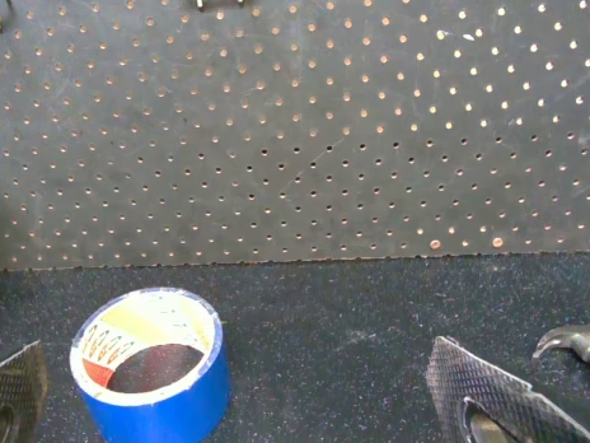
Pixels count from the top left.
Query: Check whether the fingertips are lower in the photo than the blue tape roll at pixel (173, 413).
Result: no
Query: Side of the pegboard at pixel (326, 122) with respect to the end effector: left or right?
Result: right
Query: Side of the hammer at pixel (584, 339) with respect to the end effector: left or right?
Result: right
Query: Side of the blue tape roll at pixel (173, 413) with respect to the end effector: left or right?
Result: left
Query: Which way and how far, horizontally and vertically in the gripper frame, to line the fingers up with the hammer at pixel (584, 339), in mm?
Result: 213 right and 114 down
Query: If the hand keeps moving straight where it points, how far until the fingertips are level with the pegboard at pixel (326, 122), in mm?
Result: 242
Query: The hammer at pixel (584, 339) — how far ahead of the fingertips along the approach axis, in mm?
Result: 121
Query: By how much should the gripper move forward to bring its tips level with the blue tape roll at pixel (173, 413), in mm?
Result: 68
